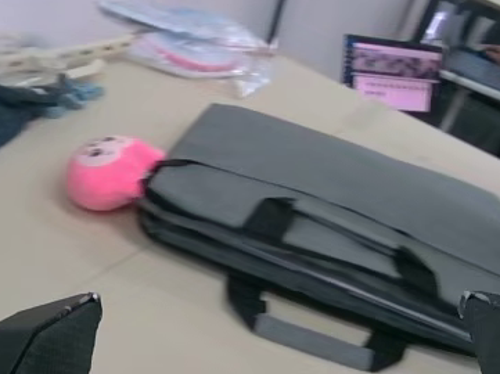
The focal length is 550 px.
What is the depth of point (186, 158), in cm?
54.5
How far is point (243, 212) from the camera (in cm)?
48.4
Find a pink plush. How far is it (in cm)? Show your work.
Pixel: (108, 169)
Edges: (67, 173), (147, 173)
Span in pixels = 147 - 67 = 80 px
Real span ≈ 7.5 cm
Distance from the camera = focal length * real span / span in pixels = 550 * 7.5 / 80 = 51.6 cm
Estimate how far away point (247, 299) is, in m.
0.467
